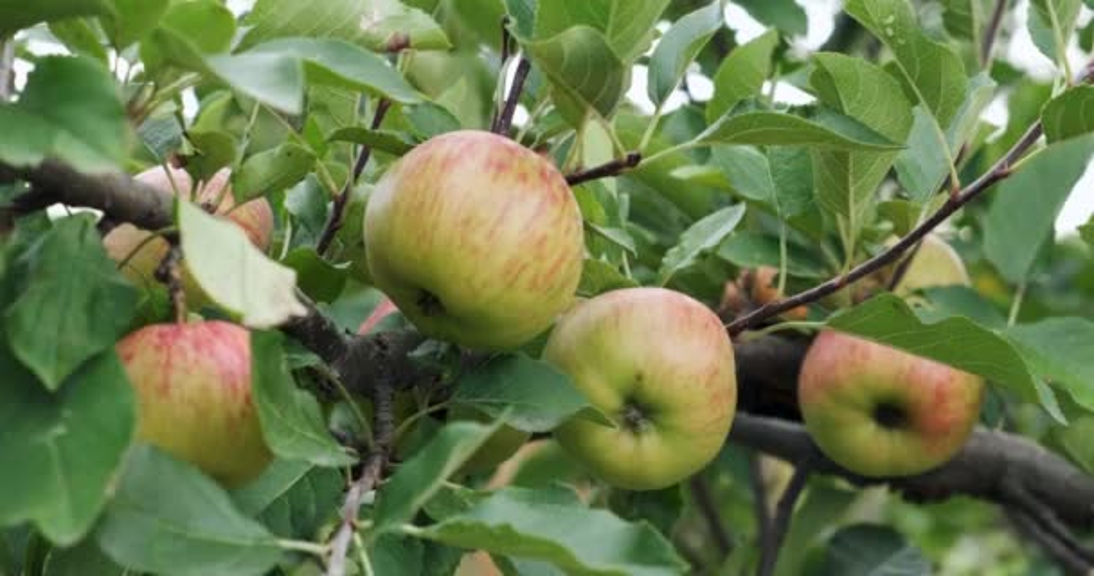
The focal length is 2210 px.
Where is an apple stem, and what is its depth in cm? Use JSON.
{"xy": [173, 281], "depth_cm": 70.7}
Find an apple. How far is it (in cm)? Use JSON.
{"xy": [475, 240], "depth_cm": 73.1}
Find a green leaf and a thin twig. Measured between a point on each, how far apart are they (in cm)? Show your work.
Green leaf: pixel (940, 341), depth ≈ 80.1 cm
Thin twig: pixel (900, 245), depth ≈ 82.9 cm
Difference across the image ≈ 3.6 cm
Depth difference = 82.9 − 80.1 = 2.8 cm
Straight-line distance = √(difference across the image² + depth difference²) = √(3.6² + 2.8²) = 4.6 cm
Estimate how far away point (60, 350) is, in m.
0.632
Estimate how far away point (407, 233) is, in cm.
73.5
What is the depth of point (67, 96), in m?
0.624
